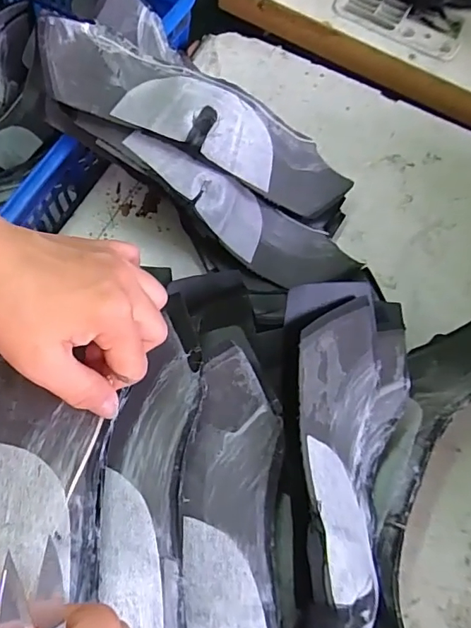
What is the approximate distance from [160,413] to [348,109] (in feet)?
1.417

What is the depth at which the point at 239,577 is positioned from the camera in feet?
0.844

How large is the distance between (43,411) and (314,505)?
146 mm

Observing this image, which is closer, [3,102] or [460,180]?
[460,180]

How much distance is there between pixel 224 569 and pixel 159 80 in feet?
1.194

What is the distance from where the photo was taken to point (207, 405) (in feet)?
0.946

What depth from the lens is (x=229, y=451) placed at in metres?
0.281

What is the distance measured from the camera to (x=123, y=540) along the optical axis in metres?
0.240

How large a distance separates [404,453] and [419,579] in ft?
0.396

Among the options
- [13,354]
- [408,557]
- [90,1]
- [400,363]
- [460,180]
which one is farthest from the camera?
[460,180]

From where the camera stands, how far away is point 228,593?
25.4 centimetres

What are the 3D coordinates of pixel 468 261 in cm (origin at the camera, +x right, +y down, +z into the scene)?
(22.4, -5.4, 50.3)

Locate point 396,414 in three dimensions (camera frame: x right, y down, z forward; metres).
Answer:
(0.107, 0.067, 0.355)

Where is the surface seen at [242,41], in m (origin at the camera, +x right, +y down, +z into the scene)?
(0.007, -0.330, 0.571)

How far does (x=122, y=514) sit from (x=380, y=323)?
201mm

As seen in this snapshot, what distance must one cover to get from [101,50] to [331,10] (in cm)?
29.6

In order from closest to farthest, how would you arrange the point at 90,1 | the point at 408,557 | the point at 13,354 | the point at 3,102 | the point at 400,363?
the point at 13,354
the point at 400,363
the point at 408,557
the point at 90,1
the point at 3,102

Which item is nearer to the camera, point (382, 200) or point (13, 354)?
point (13, 354)

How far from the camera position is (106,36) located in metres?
0.401

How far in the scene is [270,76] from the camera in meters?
0.555

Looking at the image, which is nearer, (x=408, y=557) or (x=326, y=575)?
(x=326, y=575)

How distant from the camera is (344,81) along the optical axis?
56.2 cm

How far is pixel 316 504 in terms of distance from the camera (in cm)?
25.8
